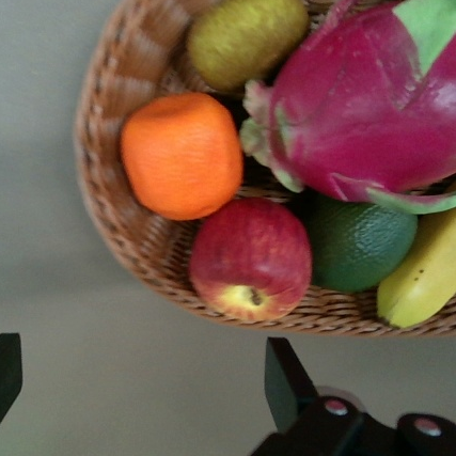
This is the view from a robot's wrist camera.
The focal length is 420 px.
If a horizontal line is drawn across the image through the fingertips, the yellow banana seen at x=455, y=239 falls above it.
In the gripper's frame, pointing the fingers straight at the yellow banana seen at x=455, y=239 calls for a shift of 7.3 inches to the right and 1.3 inches up.
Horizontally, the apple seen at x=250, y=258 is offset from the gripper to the right.
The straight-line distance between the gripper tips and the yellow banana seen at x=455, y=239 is 8.2 inches.
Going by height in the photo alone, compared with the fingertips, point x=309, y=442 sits lower.
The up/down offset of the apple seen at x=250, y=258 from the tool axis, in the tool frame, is 1.1 inches up.
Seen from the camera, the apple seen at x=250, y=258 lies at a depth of 8.7 inches.
